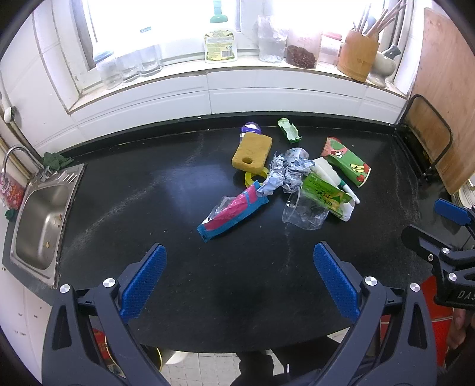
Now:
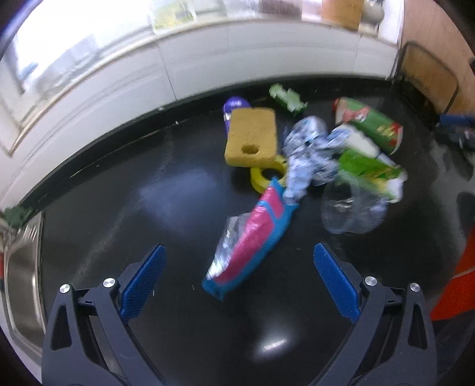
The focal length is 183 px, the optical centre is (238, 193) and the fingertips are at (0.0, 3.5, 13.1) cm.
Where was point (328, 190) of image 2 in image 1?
[292, 197]
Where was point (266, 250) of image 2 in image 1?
[238, 218]
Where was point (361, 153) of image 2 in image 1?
[322, 179]
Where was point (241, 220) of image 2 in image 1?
[230, 199]
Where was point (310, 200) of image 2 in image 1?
[281, 201]
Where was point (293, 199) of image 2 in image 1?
[262, 193]
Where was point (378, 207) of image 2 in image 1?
[320, 217]
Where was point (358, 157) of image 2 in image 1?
[318, 181]
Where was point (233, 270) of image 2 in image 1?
[217, 224]
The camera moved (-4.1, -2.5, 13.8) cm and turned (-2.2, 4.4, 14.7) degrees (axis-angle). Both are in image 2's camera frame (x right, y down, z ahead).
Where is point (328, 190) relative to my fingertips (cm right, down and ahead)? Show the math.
Same point in image 1: (292, 197)
Lens distortion: too large to triangulate
Depth ≈ 22.3 cm
Right of the camera ≈ 12.1 cm
Down from the camera ≈ -0.4 cm
Offset = (right, down, depth) − fingertips = (12.1, -0.4, 22.3) − (0.0, 3.5, 13.1) = (12.1, -3.9, 9.2) cm
If I closed now, would that point be between the fingertips? no
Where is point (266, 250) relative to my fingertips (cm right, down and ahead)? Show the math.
Same point in image 1: (238, 218)
Lens distortion: too large to triangulate
Depth ≈ 18.5 cm
Right of the camera ≈ 3.0 cm
Down from the camera ≈ 6.1 cm
Offset = (right, down, depth) − fingertips = (3.0, 6.1, 18.5) − (0.0, 3.5, 13.1) = (3.0, 2.6, 5.4) cm
If I closed now, would that point be between the fingertips? no
